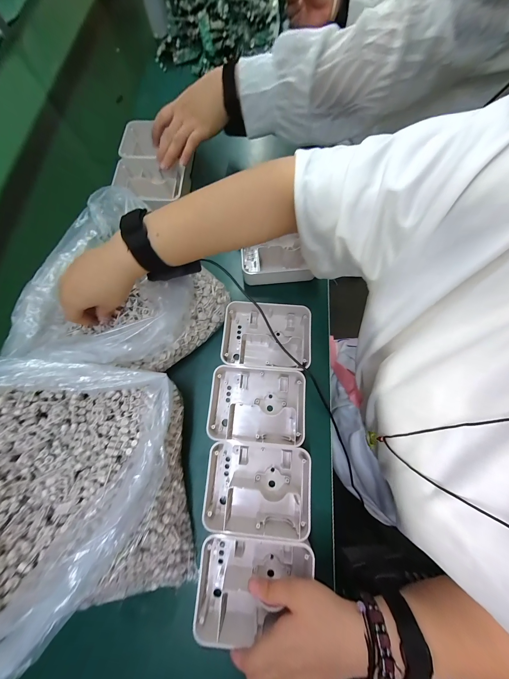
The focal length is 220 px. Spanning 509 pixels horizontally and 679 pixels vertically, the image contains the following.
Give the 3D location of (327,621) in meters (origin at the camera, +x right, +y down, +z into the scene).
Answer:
(0.069, 0.265, 0.211)

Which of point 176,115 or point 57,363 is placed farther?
point 176,115

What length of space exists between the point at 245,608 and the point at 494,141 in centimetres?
48.5

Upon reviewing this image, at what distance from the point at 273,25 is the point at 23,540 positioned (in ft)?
3.812

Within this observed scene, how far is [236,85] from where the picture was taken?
1.166 feet

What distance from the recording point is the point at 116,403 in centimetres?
26.9

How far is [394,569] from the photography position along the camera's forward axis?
0.250 m

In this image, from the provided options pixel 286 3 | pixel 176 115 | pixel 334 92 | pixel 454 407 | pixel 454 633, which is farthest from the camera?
pixel 286 3

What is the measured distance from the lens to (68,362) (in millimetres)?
243

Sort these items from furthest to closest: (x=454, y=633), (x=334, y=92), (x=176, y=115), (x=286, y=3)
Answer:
1. (x=286, y=3)
2. (x=176, y=115)
3. (x=334, y=92)
4. (x=454, y=633)

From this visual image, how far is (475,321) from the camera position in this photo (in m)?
0.157

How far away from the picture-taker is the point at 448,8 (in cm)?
29.3

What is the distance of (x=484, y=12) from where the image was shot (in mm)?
307

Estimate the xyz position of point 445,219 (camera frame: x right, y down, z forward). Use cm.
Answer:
(13.3, -8.4, 15.6)

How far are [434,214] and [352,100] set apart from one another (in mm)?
344

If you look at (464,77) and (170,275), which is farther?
(464,77)

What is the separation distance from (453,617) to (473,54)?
28.83 inches

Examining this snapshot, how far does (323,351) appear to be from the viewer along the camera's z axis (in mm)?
384

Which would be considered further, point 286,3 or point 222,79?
point 286,3

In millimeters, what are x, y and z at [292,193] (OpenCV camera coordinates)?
(37, -142, 218)

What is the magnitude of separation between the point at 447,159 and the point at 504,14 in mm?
454

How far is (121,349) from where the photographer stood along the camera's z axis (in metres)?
0.263

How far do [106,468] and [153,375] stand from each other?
0.346 ft
